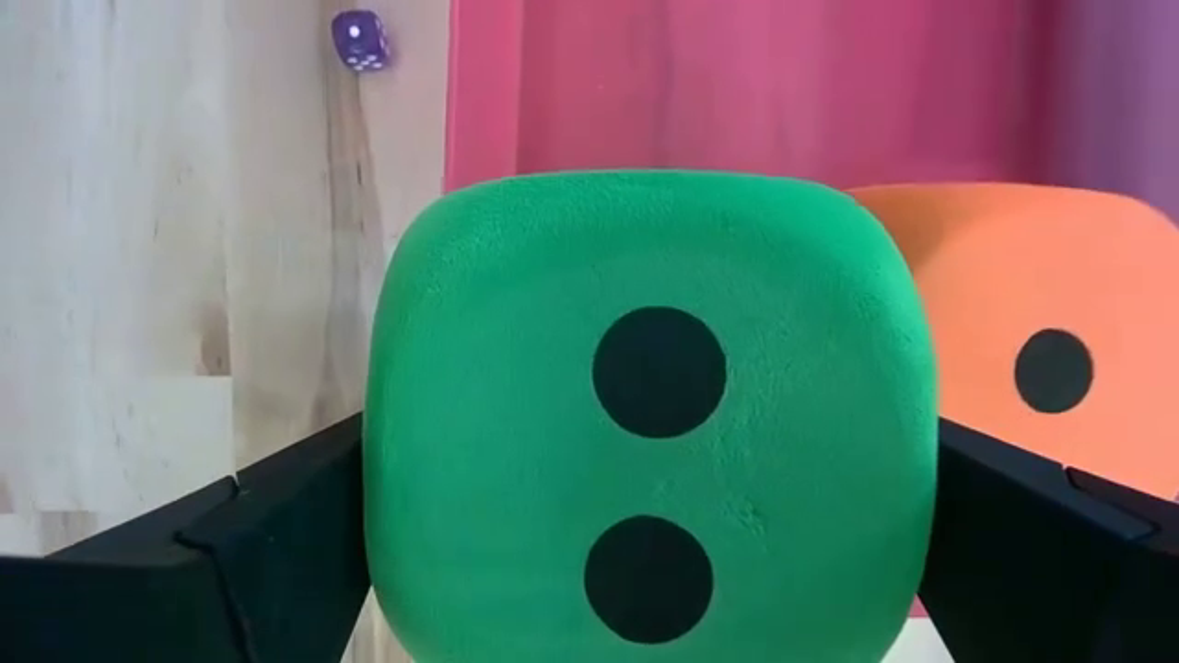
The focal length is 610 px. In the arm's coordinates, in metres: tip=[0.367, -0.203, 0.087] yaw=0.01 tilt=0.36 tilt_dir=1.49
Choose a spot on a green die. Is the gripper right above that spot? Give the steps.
Green die: pixel (653, 407)
Where the gripper would land: (646, 432)
Gap right in the image ≈ -0.004 m
Gap up in the image ≈ 0.009 m
Image right, in the arm's axes = (cos(yaw), sin(yaw)) = (cos(0.01), sin(0.01)) = (1.000, 0.010)
Image up, in the arm's axes = (-sin(yaw), cos(yaw)) = (-0.010, 1.000)
Move = gap right × image right + gap up × image up = -0.004 × (1.000, 0.010) + 0.009 × (-0.010, 1.000) = (-0.004, 0.009) m
Goal = tip + move = (0.367, -0.203) + (-0.004, 0.009) = (0.363, -0.194) m
Distance to move = √((-0.004)² + 0.009²) = 0.010 m
Lined up (within 0.02 m)? 0.010 < 0.02, so yes
